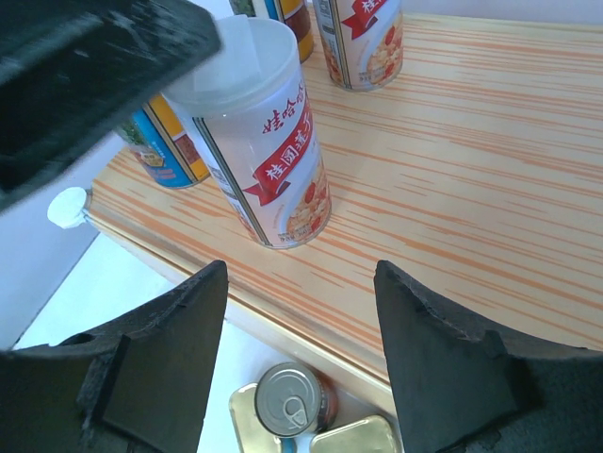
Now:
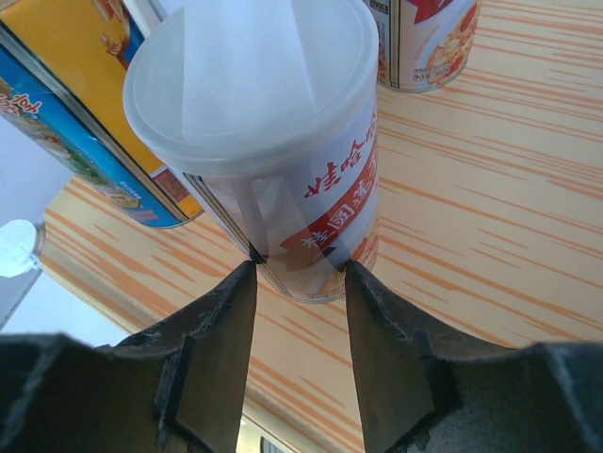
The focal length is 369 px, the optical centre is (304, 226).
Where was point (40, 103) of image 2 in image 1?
hidden
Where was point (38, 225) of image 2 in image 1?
[87, 190]
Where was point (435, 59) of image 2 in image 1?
[372, 65]
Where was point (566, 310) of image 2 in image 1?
[455, 219]
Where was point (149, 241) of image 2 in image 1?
[168, 196]
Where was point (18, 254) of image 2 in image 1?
[73, 209]
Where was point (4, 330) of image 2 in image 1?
[32, 327]
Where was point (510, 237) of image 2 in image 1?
[421, 178]
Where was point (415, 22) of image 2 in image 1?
[353, 38]
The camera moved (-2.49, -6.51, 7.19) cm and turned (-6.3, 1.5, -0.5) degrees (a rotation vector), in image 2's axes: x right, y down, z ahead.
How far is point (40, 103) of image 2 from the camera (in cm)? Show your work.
Same point in image 1: hidden, so can't triangulate
Depth ≈ 12.3 cm
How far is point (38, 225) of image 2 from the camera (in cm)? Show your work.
Same point in image 1: (87, 190)
Lens distortion: small
With the camera's turn undone = (87, 190) rotated by (6.3, -1.5, 0.5) degrees = (70, 145)
Shift in y = 145 − 225 = -80 px
Pixels from centre = 145 − 226 = -81 px
Depth = (focal length × move down − pixels from centre × move ahead) ÷ shift = (369 × (-6.51) − (-81) × 7.19) ÷ (-80) = (-2402.19 − (-582.39)) ÷ (-80) = -1819.8 ÷ (-80) = 22.7 cm
